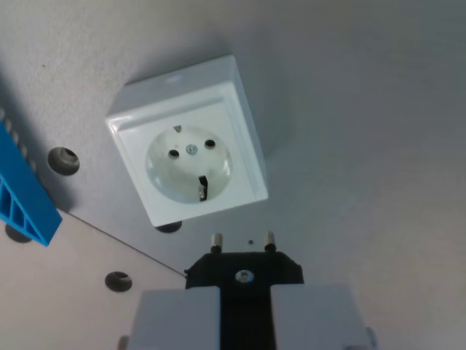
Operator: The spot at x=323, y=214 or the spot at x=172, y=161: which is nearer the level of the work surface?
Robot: the spot at x=323, y=214
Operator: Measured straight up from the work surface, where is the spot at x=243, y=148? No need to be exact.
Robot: ~48mm
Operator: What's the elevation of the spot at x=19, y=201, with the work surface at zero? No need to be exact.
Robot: ~32mm
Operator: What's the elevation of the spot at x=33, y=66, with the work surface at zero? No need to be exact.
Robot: ~0mm
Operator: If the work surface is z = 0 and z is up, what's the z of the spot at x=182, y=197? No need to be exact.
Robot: ~46mm
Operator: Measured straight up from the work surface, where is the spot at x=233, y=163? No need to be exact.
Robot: ~49mm
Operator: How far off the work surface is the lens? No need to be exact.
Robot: ~233mm
